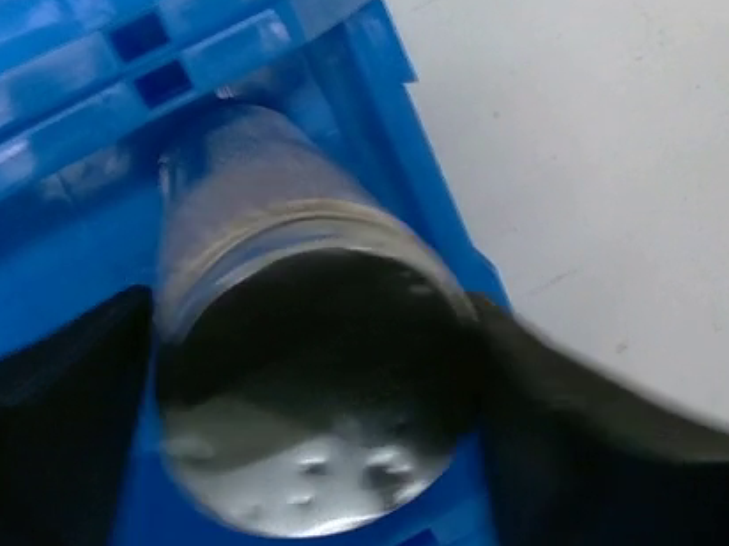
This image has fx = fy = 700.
**Question:** Compute the distance between the fingertips and the silver-lidded jar at (310, 318).
**Answer:** around 4.0cm

